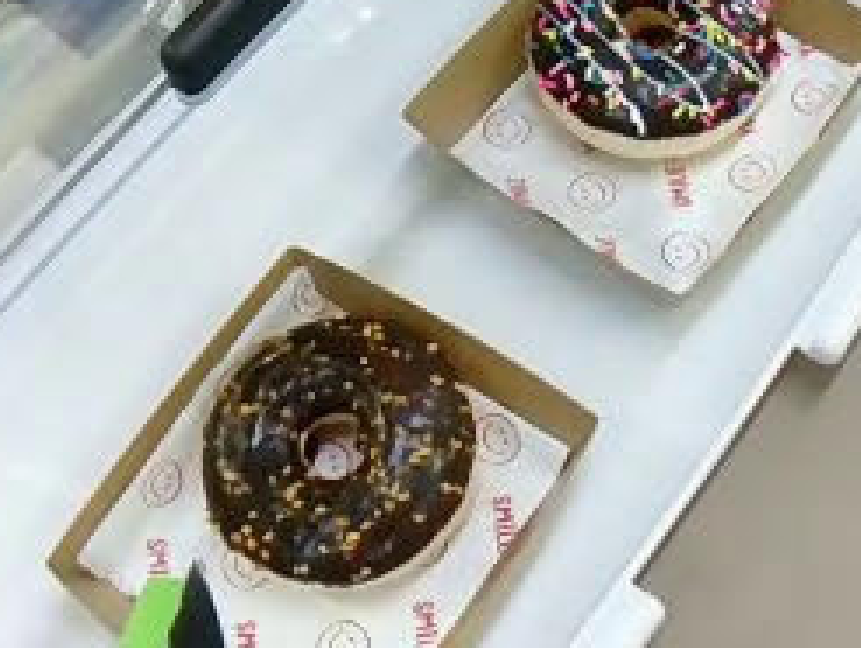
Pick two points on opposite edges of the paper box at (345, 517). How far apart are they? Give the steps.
True size ≈ 13.1 cm
Edges: (169, 389), (480, 616)
Size in the image = √((480 - 169)² + (616 - 389)²) = 385 px
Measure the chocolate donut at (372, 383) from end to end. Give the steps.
True size ≈ 8.7 cm
Edges: (339, 320), (339, 583)
Size in the image = 583 - 320 = 263 px
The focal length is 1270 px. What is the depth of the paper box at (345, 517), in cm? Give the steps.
Distance from the camera = focal length · true size / size in the image = 1270 · 13.1 / 385 = 43.2 cm
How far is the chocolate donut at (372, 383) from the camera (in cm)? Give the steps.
Distance from the camera = focal length · true size / size in the image = 1270 · 8.7 / 263 = 42.0 cm
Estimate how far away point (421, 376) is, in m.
0.406
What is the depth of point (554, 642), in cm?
38.9
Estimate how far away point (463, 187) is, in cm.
48.3
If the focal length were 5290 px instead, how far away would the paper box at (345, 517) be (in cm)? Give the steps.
Distance from the camera = focal length · true size / size in the image = 5290 · 13.1 / 385 = 180.0 cm
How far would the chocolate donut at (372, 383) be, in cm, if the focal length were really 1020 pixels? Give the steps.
Distance from the camera = focal length · true size / size in the image = 1020 · 8.7 / 263 = 33.7 cm
